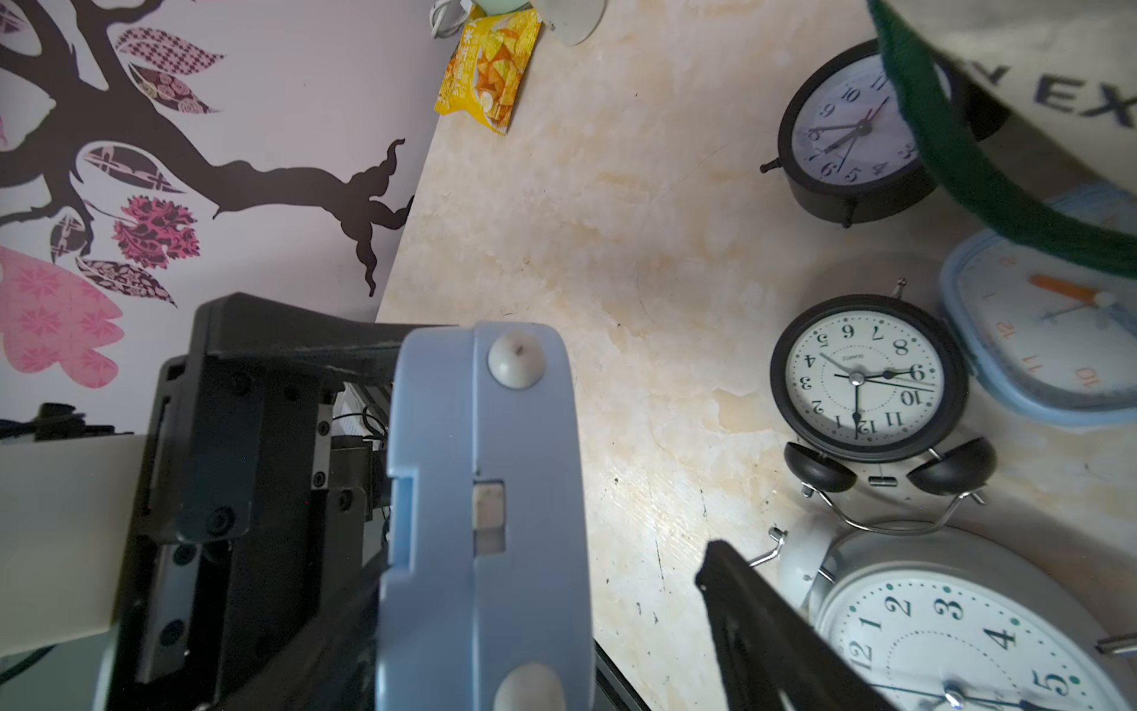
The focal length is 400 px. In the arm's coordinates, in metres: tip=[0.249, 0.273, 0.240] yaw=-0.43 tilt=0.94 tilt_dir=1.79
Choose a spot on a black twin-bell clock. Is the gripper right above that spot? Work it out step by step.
Black twin-bell clock: pixel (861, 375)
Going straight down, the gripper lands at: (556, 569)
Offset right in the picture: about 0.058 m
Offset up in the picture: about 0.062 m
Picture right, in the arm's axes = (cos(yaw), sin(yaw)) = (cos(-0.43), sin(-0.43)) = (0.909, -0.417)
Picture up, in the arm's axes = (-sin(yaw), cos(yaw)) = (0.417, 0.909)
Move = offset right * picture right + offset up * picture up = 0.058 * (0.909, -0.417) + 0.062 * (0.417, 0.909) = (0.079, 0.032) m
Target = tip + move = (0.249, 0.273) + (0.079, 0.032) = (0.328, 0.305) m
Distance to move = sqrt(0.079^2 + 0.032^2) = 0.085 m
Lined up (within 0.02 m)? 0.085 >= 0.02, so no
